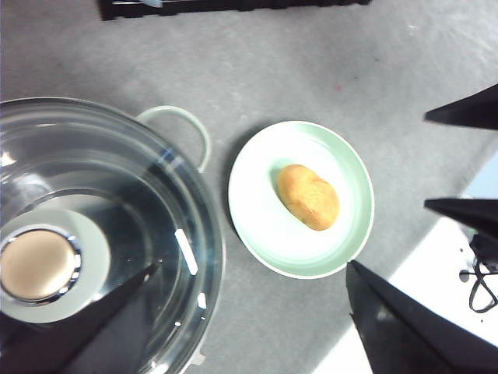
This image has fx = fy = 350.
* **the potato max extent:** 9 centimetres
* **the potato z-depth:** 43 centimetres
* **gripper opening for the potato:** 6 centimetres
